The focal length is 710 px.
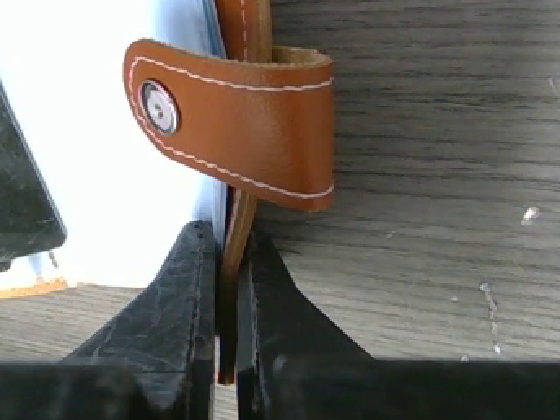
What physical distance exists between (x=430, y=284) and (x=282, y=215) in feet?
0.107

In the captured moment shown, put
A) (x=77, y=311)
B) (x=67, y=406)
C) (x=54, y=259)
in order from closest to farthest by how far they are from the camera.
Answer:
(x=67, y=406), (x=54, y=259), (x=77, y=311)

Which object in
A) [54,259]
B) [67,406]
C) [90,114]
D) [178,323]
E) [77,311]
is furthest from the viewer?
[77,311]

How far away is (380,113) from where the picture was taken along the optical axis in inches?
5.00

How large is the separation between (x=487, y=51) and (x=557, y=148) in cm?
2.0

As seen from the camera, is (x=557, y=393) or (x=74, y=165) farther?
(x=74, y=165)

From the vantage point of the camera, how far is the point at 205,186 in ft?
0.456

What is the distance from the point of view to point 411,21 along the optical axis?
11.6cm

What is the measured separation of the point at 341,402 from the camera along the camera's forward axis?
0.035 m

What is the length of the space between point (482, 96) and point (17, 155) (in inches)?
3.83

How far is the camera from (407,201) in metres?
0.134

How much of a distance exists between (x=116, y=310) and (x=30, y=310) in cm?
3.2

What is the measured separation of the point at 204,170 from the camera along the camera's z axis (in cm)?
11.3

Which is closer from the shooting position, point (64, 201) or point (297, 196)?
point (297, 196)

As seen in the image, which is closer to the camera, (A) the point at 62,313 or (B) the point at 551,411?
(B) the point at 551,411

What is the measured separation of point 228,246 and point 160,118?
1.04 inches

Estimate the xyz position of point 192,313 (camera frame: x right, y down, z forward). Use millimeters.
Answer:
(-12, 14, 97)

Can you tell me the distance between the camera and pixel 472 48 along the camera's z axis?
115mm

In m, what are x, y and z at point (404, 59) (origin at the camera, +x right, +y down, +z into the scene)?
(0.021, -0.026, 0.120)

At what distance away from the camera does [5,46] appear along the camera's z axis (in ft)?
0.449

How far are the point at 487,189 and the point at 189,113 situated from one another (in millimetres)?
56

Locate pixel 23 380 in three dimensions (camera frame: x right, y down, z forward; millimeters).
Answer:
(-13, 8, 34)

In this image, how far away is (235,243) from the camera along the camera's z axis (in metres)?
0.125
